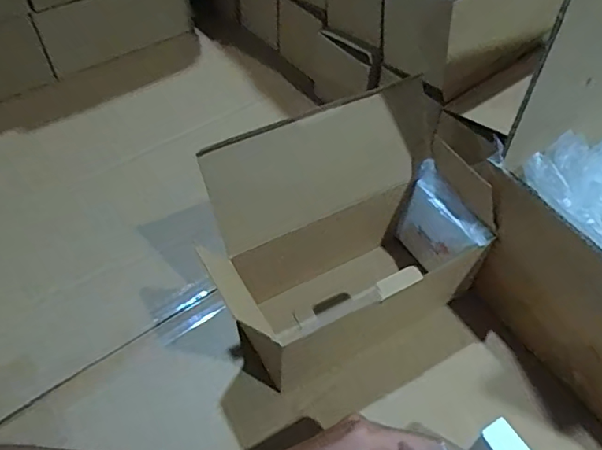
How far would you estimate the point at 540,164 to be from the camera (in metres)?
0.394

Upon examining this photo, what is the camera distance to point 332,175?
442 millimetres

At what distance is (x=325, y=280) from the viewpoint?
0.520 metres

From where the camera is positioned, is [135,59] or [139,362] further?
[135,59]

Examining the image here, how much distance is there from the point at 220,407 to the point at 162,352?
0.239 feet

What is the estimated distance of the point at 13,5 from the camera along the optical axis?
22.65 inches

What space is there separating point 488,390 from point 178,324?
11.07 inches

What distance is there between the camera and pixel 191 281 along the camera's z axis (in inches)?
19.99

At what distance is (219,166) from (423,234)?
8.52 inches

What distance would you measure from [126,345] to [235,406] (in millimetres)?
115

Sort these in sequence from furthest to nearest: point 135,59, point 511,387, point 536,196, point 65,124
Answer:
point 135,59 > point 65,124 > point 511,387 > point 536,196

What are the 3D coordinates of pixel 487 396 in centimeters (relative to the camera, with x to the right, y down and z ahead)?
(15.8, 14.6, 44.0)

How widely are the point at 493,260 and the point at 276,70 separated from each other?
0.404m

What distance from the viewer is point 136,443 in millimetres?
416

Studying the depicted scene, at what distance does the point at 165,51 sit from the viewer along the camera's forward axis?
728 mm

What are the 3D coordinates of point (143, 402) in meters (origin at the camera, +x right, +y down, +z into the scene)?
(-0.132, 0.150, 0.436)

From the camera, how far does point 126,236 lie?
53.8cm

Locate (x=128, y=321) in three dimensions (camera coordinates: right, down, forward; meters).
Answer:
(-0.161, 0.090, 0.482)

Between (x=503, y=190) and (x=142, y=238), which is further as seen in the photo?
(x=142, y=238)

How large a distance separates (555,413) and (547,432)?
2.2 cm

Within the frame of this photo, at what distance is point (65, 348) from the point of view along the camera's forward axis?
46.3cm

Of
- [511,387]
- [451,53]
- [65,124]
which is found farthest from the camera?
[65,124]

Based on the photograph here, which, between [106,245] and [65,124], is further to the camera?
[65,124]
